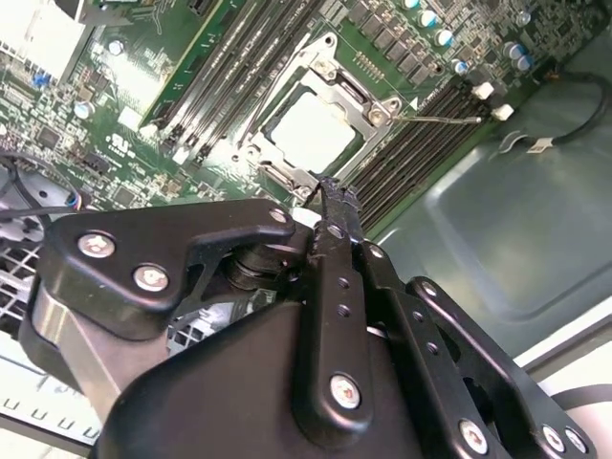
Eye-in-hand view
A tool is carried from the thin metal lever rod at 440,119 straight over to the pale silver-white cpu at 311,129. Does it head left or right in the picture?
left
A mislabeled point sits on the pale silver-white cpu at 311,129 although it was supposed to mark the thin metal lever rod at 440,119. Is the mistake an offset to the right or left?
left
